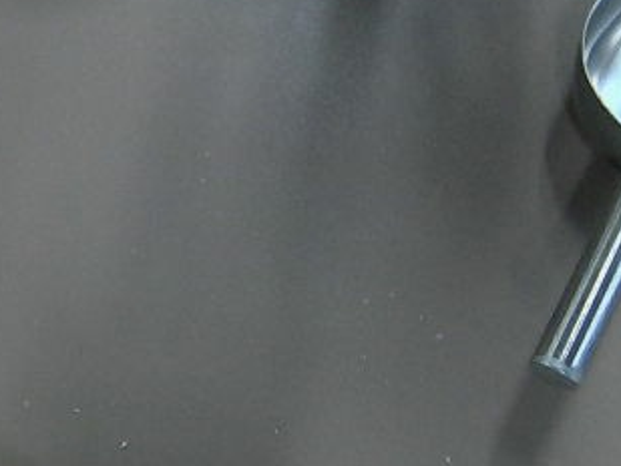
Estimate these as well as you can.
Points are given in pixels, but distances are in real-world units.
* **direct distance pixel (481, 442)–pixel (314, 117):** 0.155 meters
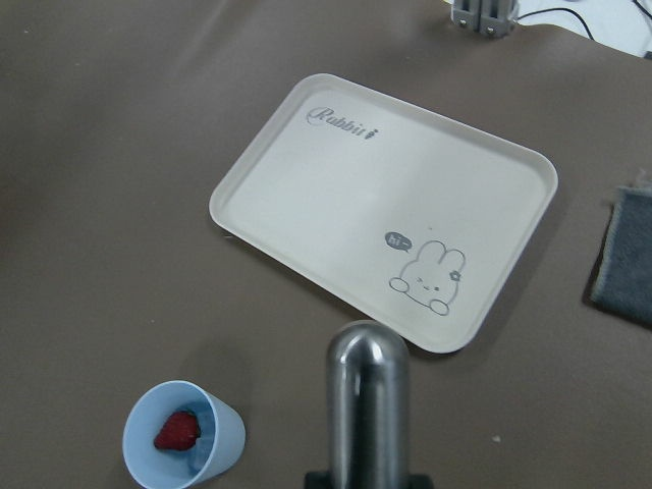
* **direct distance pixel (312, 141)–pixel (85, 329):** 0.317 meters
